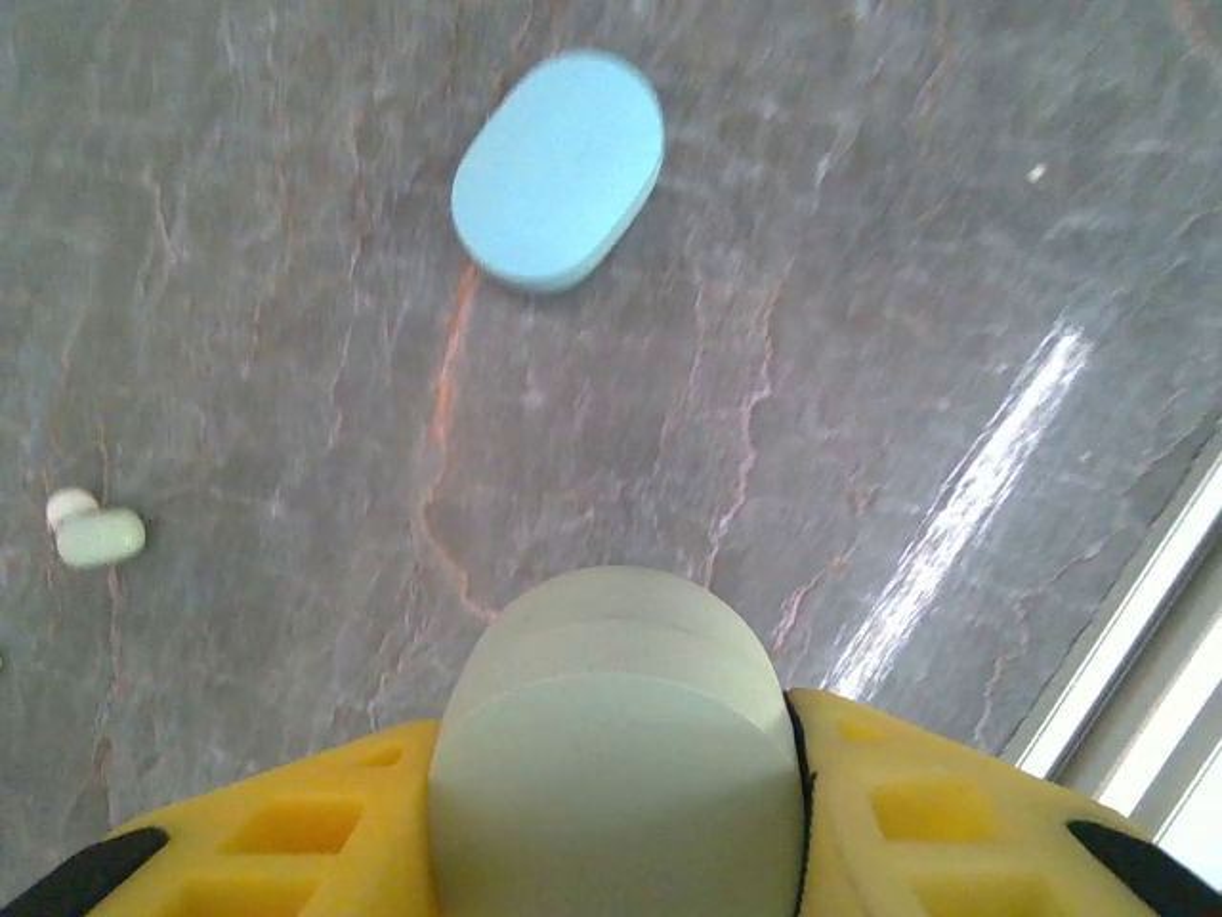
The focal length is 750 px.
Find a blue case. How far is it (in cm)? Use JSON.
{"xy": [560, 169], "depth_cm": 18.0}
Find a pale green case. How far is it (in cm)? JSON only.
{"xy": [611, 669], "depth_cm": 7.0}
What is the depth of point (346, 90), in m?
0.208
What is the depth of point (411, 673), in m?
0.208
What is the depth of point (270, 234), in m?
0.209
